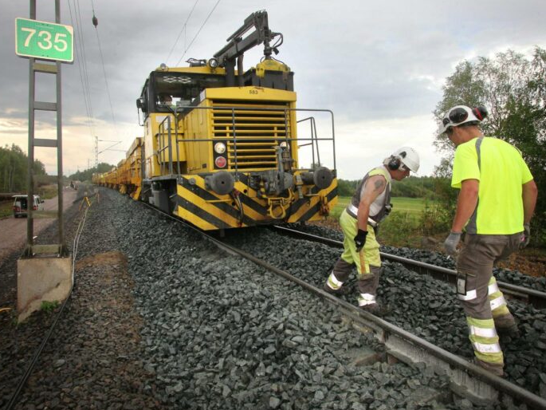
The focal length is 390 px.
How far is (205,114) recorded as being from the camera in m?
6.92

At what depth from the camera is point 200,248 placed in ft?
23.1

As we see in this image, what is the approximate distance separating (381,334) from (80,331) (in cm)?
321

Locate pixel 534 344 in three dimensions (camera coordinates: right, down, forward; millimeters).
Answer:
(2036, 1089, 2995)

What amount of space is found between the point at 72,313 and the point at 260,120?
4.39 m

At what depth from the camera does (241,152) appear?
7212 mm

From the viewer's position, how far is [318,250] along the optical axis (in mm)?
5895

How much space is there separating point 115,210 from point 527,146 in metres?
15.3

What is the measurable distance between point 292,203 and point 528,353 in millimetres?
4263

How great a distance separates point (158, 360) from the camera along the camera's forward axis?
3596 mm

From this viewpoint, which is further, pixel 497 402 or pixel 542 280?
pixel 542 280

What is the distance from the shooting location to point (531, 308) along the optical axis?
11.9 ft

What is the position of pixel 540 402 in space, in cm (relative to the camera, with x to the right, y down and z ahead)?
(150, 111, 215)

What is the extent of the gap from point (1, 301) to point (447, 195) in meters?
13.5

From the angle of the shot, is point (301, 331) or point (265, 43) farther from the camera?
point (265, 43)

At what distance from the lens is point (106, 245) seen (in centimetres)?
919

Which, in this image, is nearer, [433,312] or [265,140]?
[433,312]

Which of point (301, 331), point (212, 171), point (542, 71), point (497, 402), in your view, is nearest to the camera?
point (497, 402)

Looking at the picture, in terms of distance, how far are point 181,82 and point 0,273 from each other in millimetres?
5590

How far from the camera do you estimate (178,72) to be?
8.64 metres

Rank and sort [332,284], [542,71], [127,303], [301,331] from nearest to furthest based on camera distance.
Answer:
[301,331]
[332,284]
[127,303]
[542,71]

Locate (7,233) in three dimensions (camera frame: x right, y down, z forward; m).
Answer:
(-10.90, 1.16, 15.97)

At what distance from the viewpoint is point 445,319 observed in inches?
141
